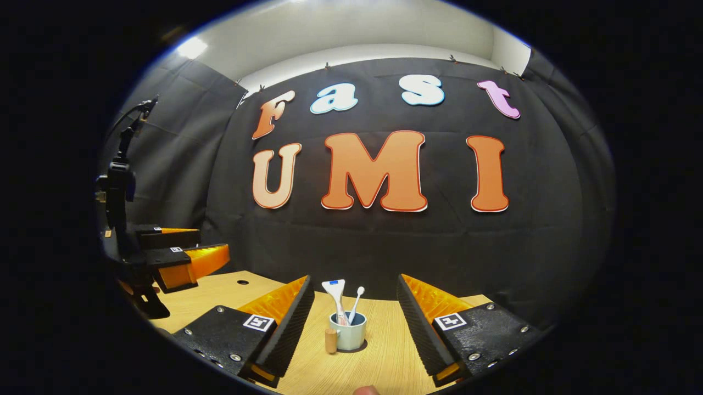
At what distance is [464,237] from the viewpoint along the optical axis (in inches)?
18.49

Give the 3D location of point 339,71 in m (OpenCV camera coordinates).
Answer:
(-0.078, -0.823, 0.711)

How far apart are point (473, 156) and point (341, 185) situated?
18.42 inches

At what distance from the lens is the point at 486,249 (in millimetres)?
442

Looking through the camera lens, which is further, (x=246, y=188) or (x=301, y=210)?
(x=246, y=188)

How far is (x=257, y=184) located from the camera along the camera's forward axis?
0.753m

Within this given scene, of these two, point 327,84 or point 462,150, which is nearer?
point 462,150

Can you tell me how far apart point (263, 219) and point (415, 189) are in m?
0.648

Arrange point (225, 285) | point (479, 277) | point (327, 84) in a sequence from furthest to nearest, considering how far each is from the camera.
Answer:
point (327, 84), point (225, 285), point (479, 277)

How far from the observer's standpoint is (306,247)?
647 millimetres

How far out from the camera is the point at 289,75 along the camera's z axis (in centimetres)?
86.0

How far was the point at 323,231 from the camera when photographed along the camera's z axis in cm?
62.4

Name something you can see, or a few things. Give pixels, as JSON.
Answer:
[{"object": "toothbrush", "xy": [356, 303]}, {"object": "desk", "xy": [384, 362]}, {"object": "stubby wooden handle", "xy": [330, 341]}, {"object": "dark coaster", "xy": [361, 348]}]

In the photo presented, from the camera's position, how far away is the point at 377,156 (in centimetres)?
56.8

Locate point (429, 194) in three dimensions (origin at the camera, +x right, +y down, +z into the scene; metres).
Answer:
(0.233, -0.027, 0.510)

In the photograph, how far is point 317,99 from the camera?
713 millimetres

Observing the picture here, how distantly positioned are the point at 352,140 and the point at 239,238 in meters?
0.776

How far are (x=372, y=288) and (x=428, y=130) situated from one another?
2.184ft
